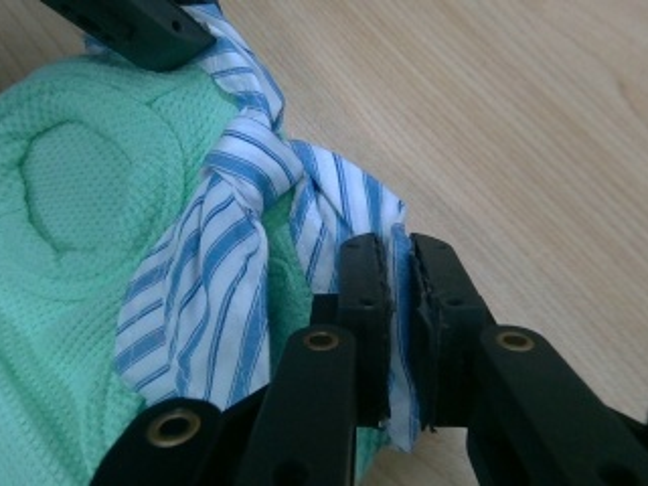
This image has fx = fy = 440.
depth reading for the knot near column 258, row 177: 3.6 inches
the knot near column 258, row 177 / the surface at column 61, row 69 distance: 3.5 inches
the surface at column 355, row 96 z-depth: 6.0 inches
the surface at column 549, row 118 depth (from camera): 5.6 inches
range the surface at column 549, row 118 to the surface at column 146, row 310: 5.3 inches
